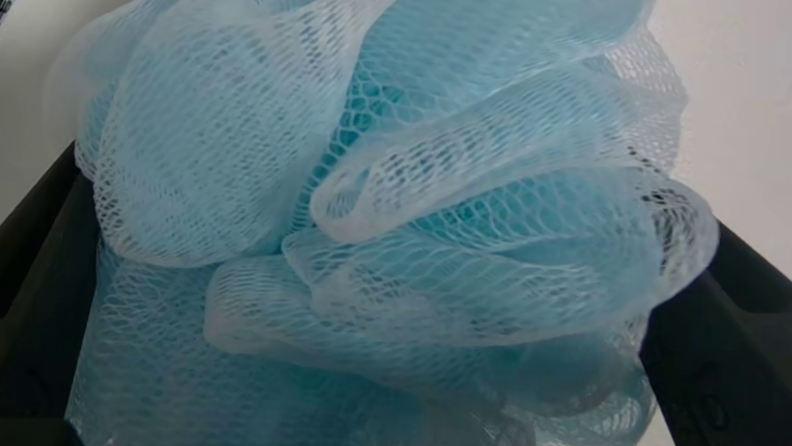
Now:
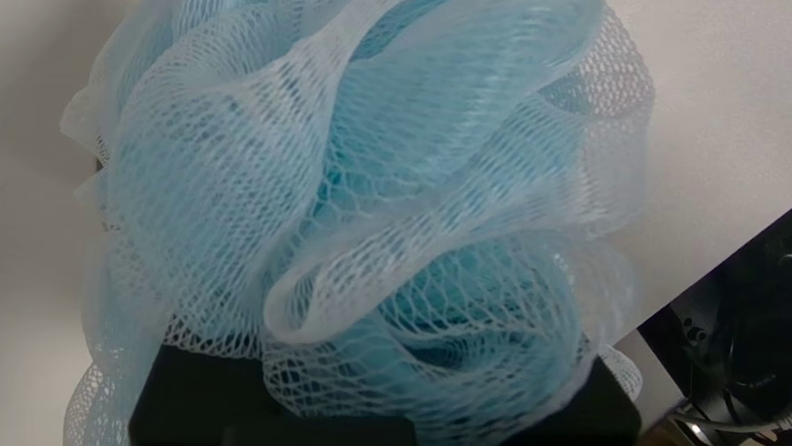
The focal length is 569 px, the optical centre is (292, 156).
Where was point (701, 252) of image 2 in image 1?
out of view
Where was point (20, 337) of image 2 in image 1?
out of view
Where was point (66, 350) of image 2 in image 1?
out of view
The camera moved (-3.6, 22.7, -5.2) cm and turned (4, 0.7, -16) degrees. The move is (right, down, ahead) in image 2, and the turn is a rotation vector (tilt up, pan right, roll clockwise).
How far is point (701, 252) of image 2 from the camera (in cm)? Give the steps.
Match in image 1: out of view, so can't triangulate
Estimated depth: about 27.5 cm
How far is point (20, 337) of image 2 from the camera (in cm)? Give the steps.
Match in image 1: out of view, so can't triangulate
Estimated depth: about 26.2 cm
